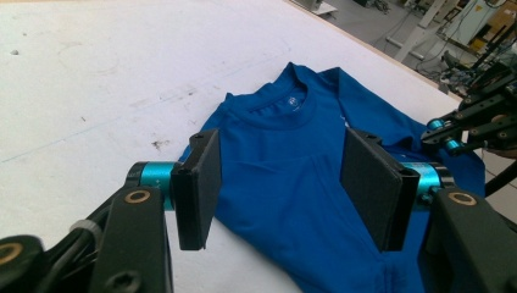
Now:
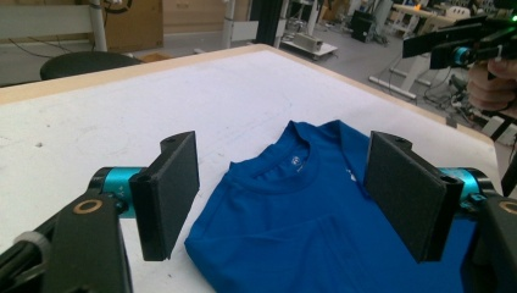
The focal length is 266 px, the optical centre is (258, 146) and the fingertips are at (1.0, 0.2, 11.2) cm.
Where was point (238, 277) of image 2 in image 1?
[232, 199]
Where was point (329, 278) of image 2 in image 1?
[319, 208]
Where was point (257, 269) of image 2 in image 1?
[251, 193]
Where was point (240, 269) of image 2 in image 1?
[235, 191]
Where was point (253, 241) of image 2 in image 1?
[247, 168]
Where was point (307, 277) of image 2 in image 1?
[298, 205]
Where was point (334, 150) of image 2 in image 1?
[331, 97]
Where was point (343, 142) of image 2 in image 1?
[340, 90]
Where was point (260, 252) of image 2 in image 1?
[254, 178]
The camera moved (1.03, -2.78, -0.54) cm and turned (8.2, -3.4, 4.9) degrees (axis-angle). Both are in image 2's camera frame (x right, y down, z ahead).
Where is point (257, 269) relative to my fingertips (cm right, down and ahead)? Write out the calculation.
Match in image 1: (251, 193)
Lens distortion: small
Corrected for the turn = (251, 193) rotated by (-8.2, 3.4, -4.9) degrees = (273, 233)
Disparity in y = 233 - 269 = -36 px
Pixels from centre = 233 - 146 = 87 px
Depth = (focal length × move down - pixels from centre × move ahead) / disparity = (266 × (-2.78) - 87 × (-0.54)) / (-36) = (-739.48 - (-46.98)) / (-36) = -692.5 / (-36) = 19.2 cm
Right of the camera = (x - centre x) × depth / focal length = (257 - 258) × 19.2 / 266 = -0.1 cm
Down from the camera = (y - centre y) × depth / focal length = (269 - 146) × 19.2 / 266 = 8.9 cm
Offset = (right, down, depth) - fingertips = (-0.1, 8.9, 19.2) - (1.0, 0.2, 11.2) = (-1.1, 8.7, 8.0) cm
Is that point where the fingertips would close? no
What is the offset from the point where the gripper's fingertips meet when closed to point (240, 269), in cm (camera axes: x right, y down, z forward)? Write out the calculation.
Match in image 1: (235, 191)
Lens distortion: small
Corrected for the turn = (235, 191) rotated by (-8.2, 3.4, -4.9) degrees = (256, 232)
Disparity in y = 232 - 269 = -37 px
Pixels from centre = 232 - 146 = 86 px
Depth = (focal length × move down - pixels from centre × move ahead) / disparity = (266 × (-2.78) - 86 × (-0.54)) / (-37) = (-739.48 - (-46.44)) / (-37) = -693.04 / (-37) = 18.7 cm
Right of the camera = (x - centre x) × depth / focal length = (240 - 258) × 18.7 / 266 = -1.3 cm
Down from the camera = (y - centre y) × depth / focal length = (269 - 146) × 18.7 / 266 = 8.6 cm
Offset = (right, down, depth) - fingertips = (-1.3, 8.6, 18.7) - (1.0, 0.2, 11.2) = (-2.3, 8.4, 7.5) cm
Is that point where the fingertips would close? no
